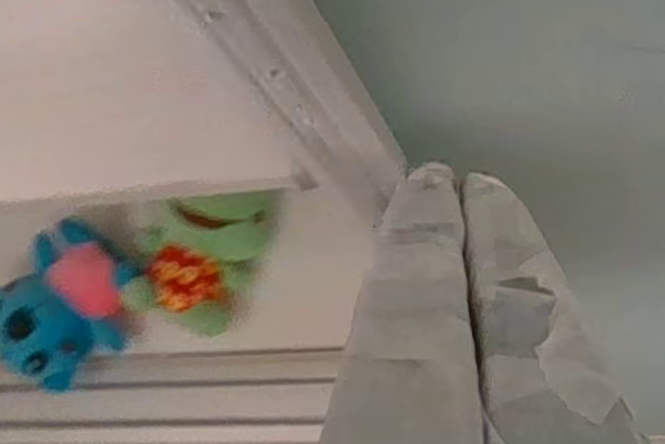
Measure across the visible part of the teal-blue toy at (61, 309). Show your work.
Actual span: about 16.5 cm
Edge pixels: (7, 364), (119, 252)
Span in the image = sqrt((119 - 7)^2 + (364 - 252)^2) = 158 px
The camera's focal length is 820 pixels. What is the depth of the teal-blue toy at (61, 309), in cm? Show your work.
Distance from the camera = focal length * actual span / span in the image = 820 * 16.5 / 158 = 85.6 cm
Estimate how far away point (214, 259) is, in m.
0.867
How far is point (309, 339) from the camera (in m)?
0.881
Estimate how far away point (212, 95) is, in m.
0.422
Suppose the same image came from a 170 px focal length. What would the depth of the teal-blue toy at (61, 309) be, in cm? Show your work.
Distance from the camera = focal length * actual span / span in the image = 170 * 16.5 / 158 = 17.8 cm
